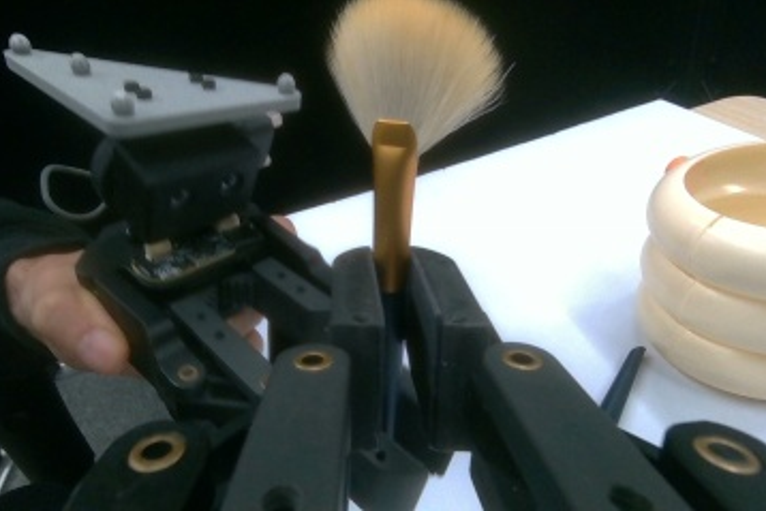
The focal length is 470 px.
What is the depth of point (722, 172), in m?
0.241
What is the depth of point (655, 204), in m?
0.227
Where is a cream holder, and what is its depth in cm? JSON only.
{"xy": [719, 291], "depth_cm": 20.8}
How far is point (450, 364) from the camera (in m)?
0.075
